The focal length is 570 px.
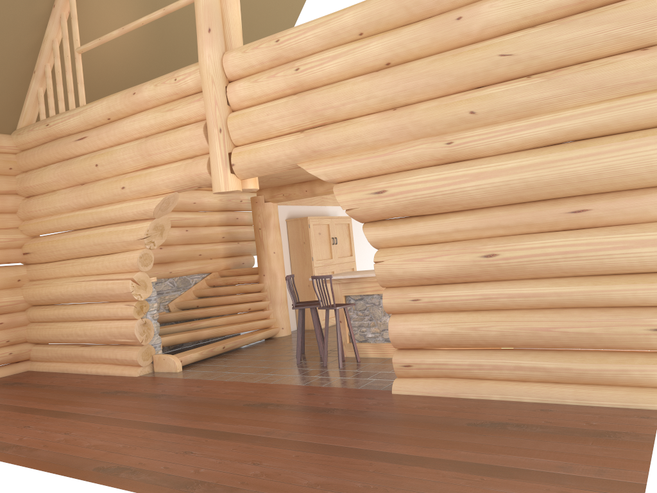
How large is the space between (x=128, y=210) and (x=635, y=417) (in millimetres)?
7277

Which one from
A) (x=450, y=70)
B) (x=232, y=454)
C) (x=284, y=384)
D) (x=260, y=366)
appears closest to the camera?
(x=232, y=454)

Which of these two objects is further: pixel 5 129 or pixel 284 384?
pixel 5 129

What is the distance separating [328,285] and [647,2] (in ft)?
28.3

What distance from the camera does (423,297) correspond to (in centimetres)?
621

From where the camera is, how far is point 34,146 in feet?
34.3

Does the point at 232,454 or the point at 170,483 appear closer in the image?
the point at 170,483

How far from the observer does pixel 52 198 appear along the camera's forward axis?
994cm

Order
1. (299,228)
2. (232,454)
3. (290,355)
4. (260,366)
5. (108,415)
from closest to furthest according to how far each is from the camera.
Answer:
(232,454) → (108,415) → (260,366) → (290,355) → (299,228)

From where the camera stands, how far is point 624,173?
5.06 meters

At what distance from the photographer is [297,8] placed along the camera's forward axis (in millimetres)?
14089

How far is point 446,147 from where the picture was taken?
236 inches

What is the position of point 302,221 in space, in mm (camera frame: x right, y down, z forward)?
(-555, -528, 12156)

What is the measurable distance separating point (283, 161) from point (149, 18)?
3.52m

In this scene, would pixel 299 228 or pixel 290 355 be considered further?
pixel 299 228

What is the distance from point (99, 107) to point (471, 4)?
6095 mm

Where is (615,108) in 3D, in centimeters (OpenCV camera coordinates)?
(259, -125, 513)

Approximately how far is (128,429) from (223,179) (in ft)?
11.0

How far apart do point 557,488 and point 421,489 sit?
873 mm

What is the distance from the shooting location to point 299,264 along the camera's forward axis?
12.3 metres

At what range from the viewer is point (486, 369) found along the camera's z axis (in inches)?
231

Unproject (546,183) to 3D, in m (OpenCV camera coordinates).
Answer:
(2.08, -0.60, 5.42)

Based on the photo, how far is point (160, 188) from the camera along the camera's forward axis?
27.8ft
